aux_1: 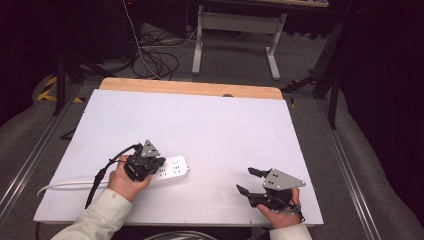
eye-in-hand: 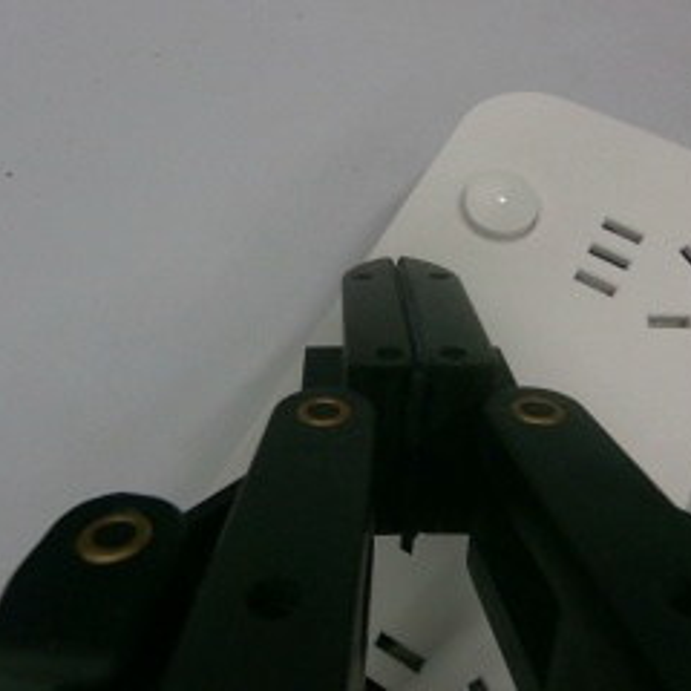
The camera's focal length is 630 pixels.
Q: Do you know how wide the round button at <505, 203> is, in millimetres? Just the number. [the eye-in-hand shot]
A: 15
